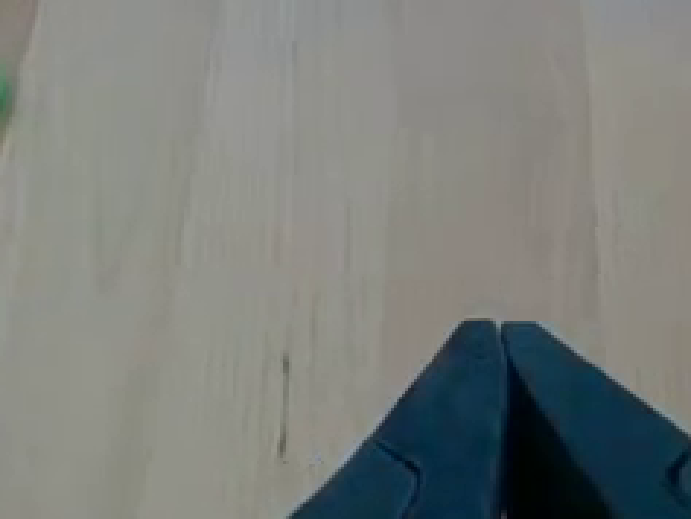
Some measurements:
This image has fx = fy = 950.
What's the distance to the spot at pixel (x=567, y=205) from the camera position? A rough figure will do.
0.21m
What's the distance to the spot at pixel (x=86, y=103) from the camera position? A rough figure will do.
0.23m
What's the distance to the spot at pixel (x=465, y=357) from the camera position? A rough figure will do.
0.09m
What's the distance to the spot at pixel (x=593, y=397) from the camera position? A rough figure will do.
0.08m
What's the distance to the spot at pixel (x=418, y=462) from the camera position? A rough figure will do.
0.07m
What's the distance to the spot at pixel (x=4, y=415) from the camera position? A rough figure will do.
0.20m
